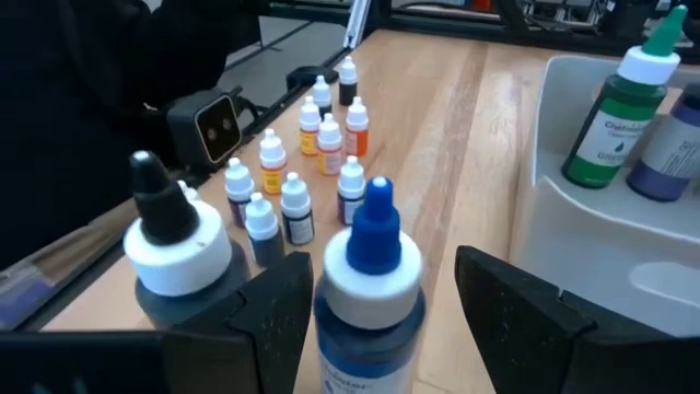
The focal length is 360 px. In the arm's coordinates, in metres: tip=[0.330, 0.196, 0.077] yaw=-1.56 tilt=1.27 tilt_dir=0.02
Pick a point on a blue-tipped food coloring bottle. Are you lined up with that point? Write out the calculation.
Blue-tipped food coloring bottle: at (372, 273)
Spot straight below the gripper: (379, 385)
Offset right in the picture ≈ -0.005 m
Offset up in the picture ≈ -0.016 m (measured parallel to the ground, though from here the point appears above the landing spot)
Picture right, in the arm's axes = (cos(yaw), sin(yaw)) = (cos(-1.56), sin(-1.56)) = (0.011, -1.000)
Picture up, in the arm's axes = (-sin(yaw), cos(yaw)) = (1.000, 0.011)
Move = offset right * picture right + offset up * picture up = -0.005 * (0.011, -1.000) + (-0.016) * (1.000, 0.011) = (-0.016, 0.005) m
Goal = tip + move = (0.330, 0.196) + (-0.016, 0.005) = (0.314, 0.201) m
Distance to move = sqrt((-0.016)^2 + 0.005^2) = 0.017 m
Lined up (within 0.02 m)? 0.017 < 0.02, so yes
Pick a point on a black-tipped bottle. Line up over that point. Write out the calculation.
Black-tipped bottle: at (175, 254)
Spot straight below the gripper: (379, 385)
Offset right in the picture ≈ -0.059 m
Offset up in the picture ≈ -0.008 m (measured parallel to the ground, though from here the point appears above the landing spot)
Picture right, in the arm's axes = (cos(yaw), sin(yaw)) = (cos(-1.56), sin(-1.56)) = (0.011, -1.000)
Picture up, in the arm's axes = (-sin(yaw), cos(yaw)) = (1.000, 0.011)
Move = offset right * picture right + offset up * picture up = -0.059 * (0.011, -1.000) + (-0.008) * (1.000, 0.011) = (-0.009, 0.059) m
Goal = tip + move = (0.330, 0.196) + (-0.009, 0.059) = (0.321, 0.255) m
Distance to move = sqrt((-0.009)^2 + 0.059^2) = 0.060 m
Lined up to begin with (within 0.02 m)? 0.060 >= 0.02, so no
